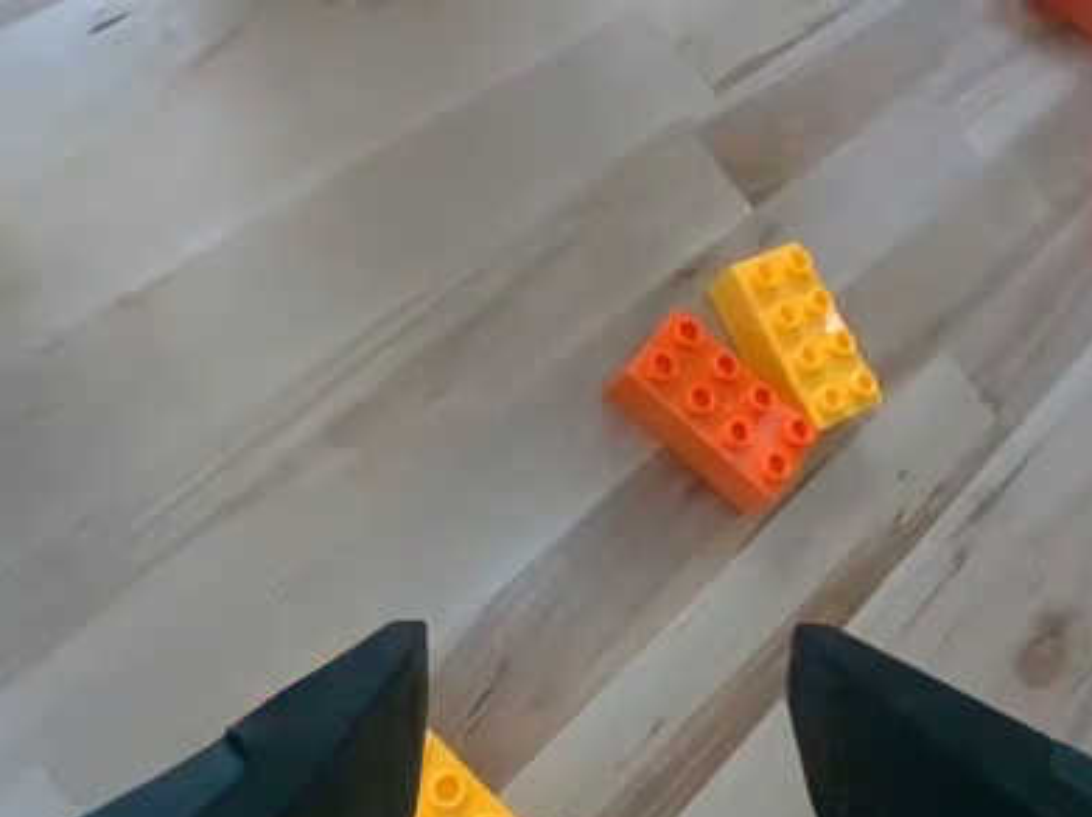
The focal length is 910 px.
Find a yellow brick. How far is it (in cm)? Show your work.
Pixel: (768, 295)
Edge pixels: (750, 260), (839, 422)
Apparent span = √((839 − 750)² + (422 − 260)²) = 185 px
Physical span ≈ 6.2 cm
Distance from the camera = focal length × physical span / apparent span = 910 × 6.2 / 185 = 30.5 cm
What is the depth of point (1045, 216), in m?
0.393
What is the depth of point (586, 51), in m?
0.333
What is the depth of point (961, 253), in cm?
37.0
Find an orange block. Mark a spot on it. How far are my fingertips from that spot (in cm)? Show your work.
Where the fingertips would meet: pixel (625, 670), depth ≈ 11.0 cm
Orange block: pixel (687, 393), depth ≈ 28.7 cm
Ahead = object depth − fingertip depth = 28.7 − 11.0 = 17.7 cm
Right of the fingertips ≈ 3.6 cm
Down from the fingertips ≈ -5.7 cm
Distance = √(ahead² + right² + down²) = √(17.7² + 3.6² + (-5.7)²) = 18.9 cm
